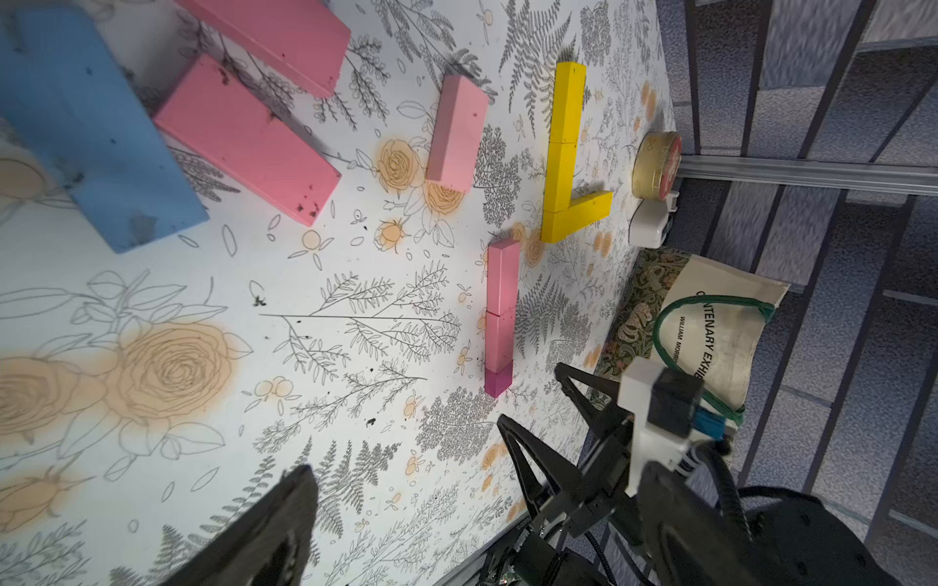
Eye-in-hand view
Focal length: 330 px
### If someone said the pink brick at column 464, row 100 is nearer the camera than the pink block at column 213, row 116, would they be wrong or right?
wrong

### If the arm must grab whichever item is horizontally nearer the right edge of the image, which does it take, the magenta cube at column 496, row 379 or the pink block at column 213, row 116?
the magenta cube

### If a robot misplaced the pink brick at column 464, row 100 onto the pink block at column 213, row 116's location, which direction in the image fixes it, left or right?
right

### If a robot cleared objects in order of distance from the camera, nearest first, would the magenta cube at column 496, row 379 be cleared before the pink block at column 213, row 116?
no

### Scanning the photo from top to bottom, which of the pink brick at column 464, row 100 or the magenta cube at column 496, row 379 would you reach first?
the pink brick

